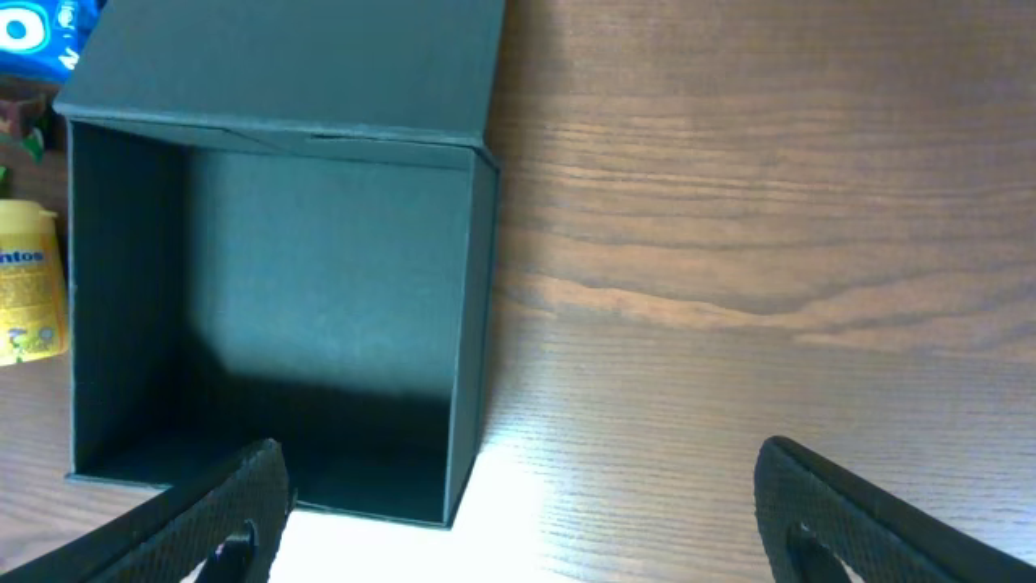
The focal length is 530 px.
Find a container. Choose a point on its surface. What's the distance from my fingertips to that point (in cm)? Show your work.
Where the fingertips would meet: at (512, 482), depth ≈ 9.5 cm
Container: at (34, 313), depth ≈ 30.3 cm
Forward = object depth - fingertip depth = 30.3 - 9.5 = 20.8 cm
Right of the fingertips ≈ -27.8 cm
Down from the fingertips ≈ -2.1 cm
Straight-line distance = √(forward² + right² + down²) = √(20.8² + (-27.8)² + (-2.1)²) = 34.8 cm
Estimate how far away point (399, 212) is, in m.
0.314
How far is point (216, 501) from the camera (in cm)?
7.7
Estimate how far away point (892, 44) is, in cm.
28.2
